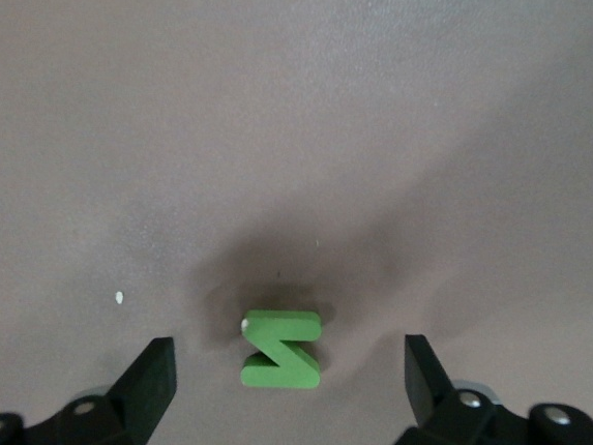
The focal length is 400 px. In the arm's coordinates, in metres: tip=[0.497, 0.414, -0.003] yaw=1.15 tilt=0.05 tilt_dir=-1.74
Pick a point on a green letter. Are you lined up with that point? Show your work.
Green letter: pixel (285, 366)
Where the gripper would land: (289, 344)
Gap right in the picture ≈ -0.001 m
Gap up in the picture ≈ -0.008 m
Picture right, in the arm's axes = (cos(yaw), sin(yaw)) = (cos(1.15), sin(1.15)) = (0.408, 0.913)
Picture up, in the arm's axes = (-sin(yaw), cos(yaw)) = (-0.913, 0.408)
Move = gap right * picture right + gap up * picture up = -0.001 * (0.408, 0.913) + (-0.008) * (-0.913, 0.408) = (0.007, -0.004) m
Target = tip + move = (0.497, 0.414) + (0.007, -0.004) = (0.504, 0.410) m
Distance to move = sqrt(0.007^2 + (-0.004)^2) = 0.008 m
Lined up (within 0.02 m)? 0.008 < 0.02, so yes
